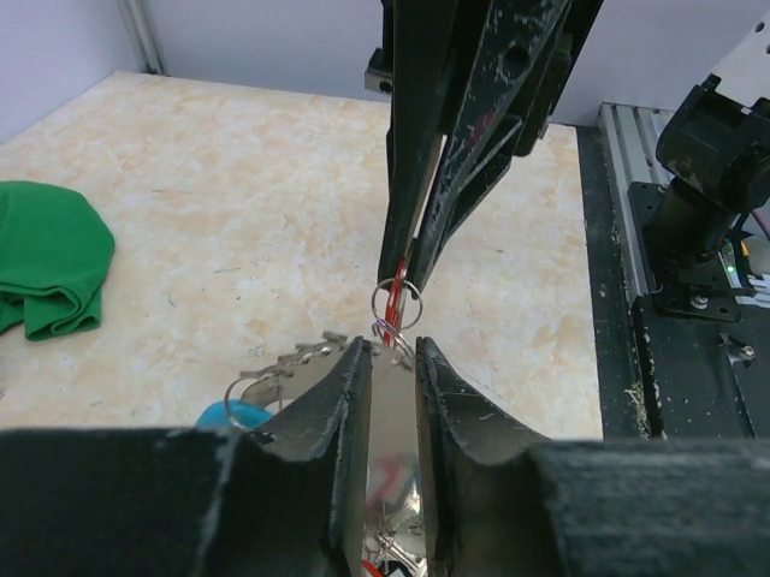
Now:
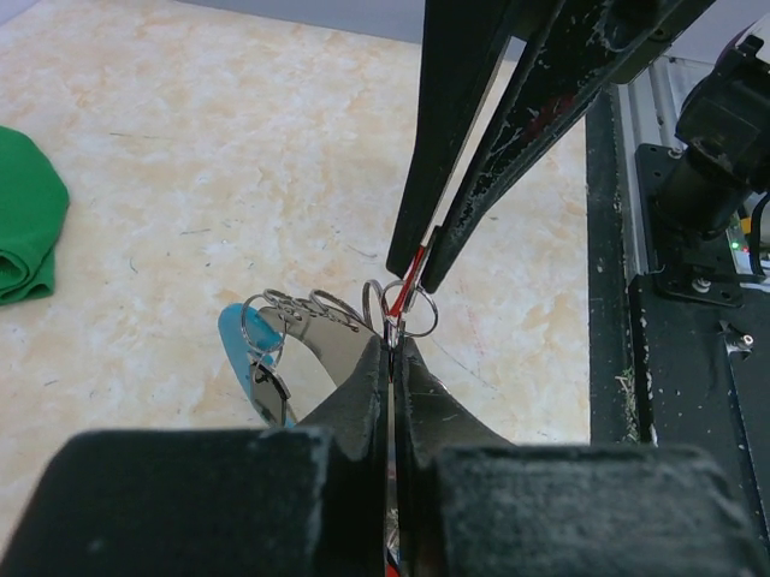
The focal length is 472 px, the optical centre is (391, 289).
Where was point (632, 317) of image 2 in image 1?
[636, 336]
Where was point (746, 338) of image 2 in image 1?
[747, 348]
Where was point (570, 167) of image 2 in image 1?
[568, 205]
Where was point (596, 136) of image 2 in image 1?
[591, 179]
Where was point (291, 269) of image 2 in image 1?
[314, 300]
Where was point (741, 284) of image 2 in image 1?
[737, 298]
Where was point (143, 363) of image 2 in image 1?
[180, 385]
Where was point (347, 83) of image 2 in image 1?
[360, 142]
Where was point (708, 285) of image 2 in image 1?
[705, 301]
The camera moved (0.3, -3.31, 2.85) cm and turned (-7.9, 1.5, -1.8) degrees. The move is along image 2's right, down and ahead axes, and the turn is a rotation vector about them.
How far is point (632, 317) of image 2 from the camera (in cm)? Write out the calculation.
Match in image 1: (636, 336)
Lens distortion: small
Without the rotation = (636, 336) rotated by (7.9, -1.5, 1.8) degrees = (619, 278)
Shift in y = 278 - 317 = -39 px
Pixels from centre = 278 - 289 = -11 px
Depth = (focal length * move down - pixels from centre * move ahead) / shift = (472 * (-3.31) - (-11) * 2.85) / (-39) = (-1562.32 - (-31.35)) / (-39) = -1530.97 / (-39) = 39.3 cm
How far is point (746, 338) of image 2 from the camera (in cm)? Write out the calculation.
Match in image 1: (747, 348)
Lens distortion: small
Without the rotation = (747, 348) rotated by (7.9, -1.5, 1.8) degrees = (724, 293)
Shift in y = 293 - 338 = -45 px
Pixels from centre = 293 - 289 = 4 px
Depth = (focal length * move down - pixels from centre * move ahead) / shift = (472 * (-3.31) - 4 * 2.85) / (-45) = (-1562.32 - 11.4) / (-45) = -1573.72 / (-45) = 35.0 cm
